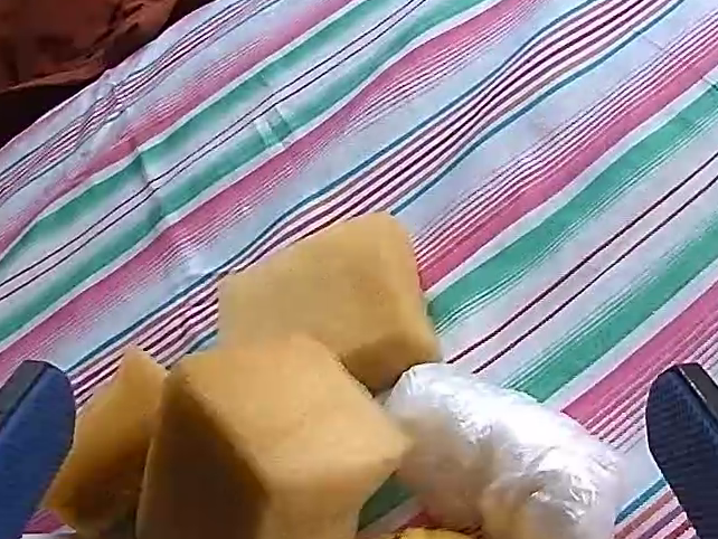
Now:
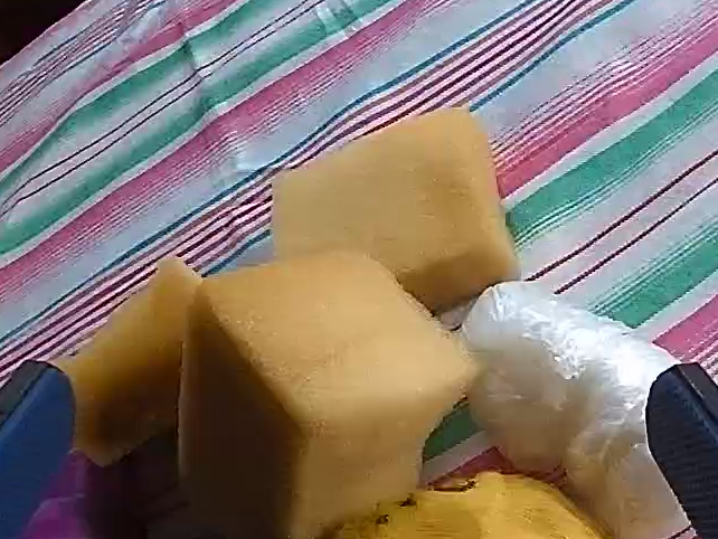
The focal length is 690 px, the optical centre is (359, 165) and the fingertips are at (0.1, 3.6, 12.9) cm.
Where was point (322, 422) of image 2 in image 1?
[284, 484]
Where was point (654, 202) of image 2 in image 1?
[561, 285]
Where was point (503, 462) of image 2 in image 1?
[430, 519]
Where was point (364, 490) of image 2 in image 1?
out of view
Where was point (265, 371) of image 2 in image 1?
[237, 441]
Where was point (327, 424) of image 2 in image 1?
[288, 486]
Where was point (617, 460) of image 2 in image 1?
[521, 508]
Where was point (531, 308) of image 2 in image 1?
[441, 383]
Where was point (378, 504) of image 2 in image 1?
out of view
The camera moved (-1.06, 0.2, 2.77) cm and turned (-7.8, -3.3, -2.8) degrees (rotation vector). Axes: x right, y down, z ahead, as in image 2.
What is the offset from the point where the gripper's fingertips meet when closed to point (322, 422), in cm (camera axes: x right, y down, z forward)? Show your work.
In image 1: (284, 484)
Lens distortion: too large to triangulate
Depth ≈ 12.5 cm
Right of the camera ≈ -0.7 cm
Down from the camera ≈ 4.9 cm
Offset = (right, down, depth) - fingertips = (-0.7, 4.9, 12.5) - (0.1, 3.6, 12.9) = (-0.8, 1.3, -0.4) cm
Between the fingers? maybe
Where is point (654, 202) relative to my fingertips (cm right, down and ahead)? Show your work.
In image 1: (561, 285)
Lens distortion: too large to triangulate
Depth ≈ 20.4 cm
Right of the camera ≈ 9.3 cm
Down from the camera ≈ 1.2 cm
Offset = (right, down, depth) - fingertips = (9.3, 1.2, 20.4) - (0.1, 3.6, 12.9) = (9.2, -2.4, 7.5) cm
Between the fingers? no
